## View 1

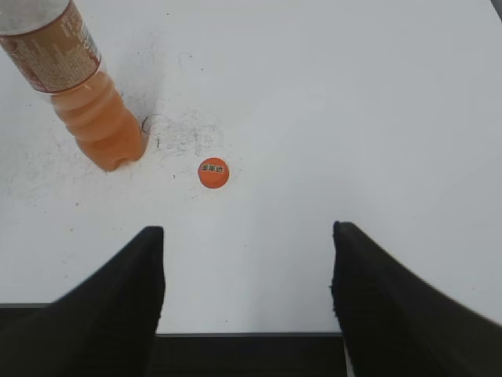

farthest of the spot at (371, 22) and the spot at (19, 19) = spot at (371, 22)
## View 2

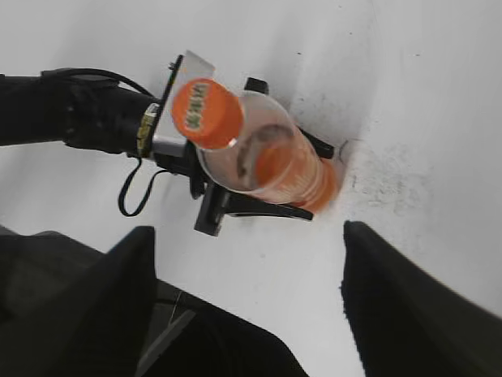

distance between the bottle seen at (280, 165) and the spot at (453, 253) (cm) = 21.1
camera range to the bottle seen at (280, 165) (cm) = 21.9
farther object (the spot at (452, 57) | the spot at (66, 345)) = spot at (452, 57)
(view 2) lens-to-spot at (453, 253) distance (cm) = 34.3
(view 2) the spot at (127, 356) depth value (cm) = 9.8
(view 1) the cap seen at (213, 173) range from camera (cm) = 36.5
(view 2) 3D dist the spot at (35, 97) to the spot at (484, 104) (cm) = 36.9
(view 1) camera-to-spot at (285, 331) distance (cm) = 29.7
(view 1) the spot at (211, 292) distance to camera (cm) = 31.7
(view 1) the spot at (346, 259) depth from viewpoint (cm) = 10.2
